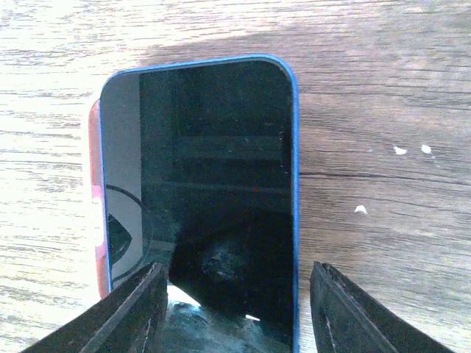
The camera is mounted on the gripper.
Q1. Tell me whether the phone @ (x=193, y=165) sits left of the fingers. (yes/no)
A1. Yes

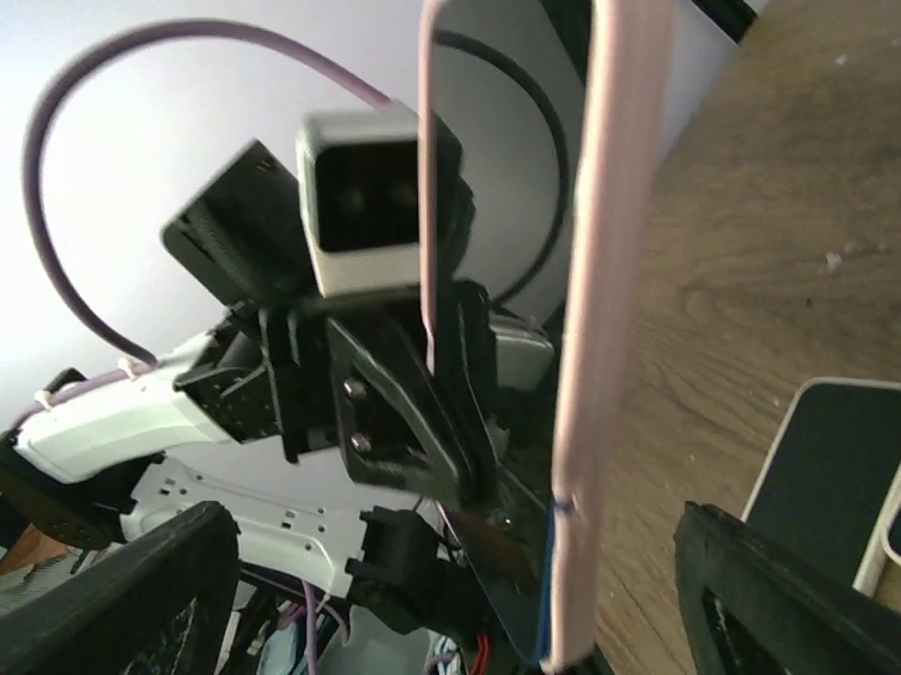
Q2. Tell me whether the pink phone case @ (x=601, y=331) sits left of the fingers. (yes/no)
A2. No

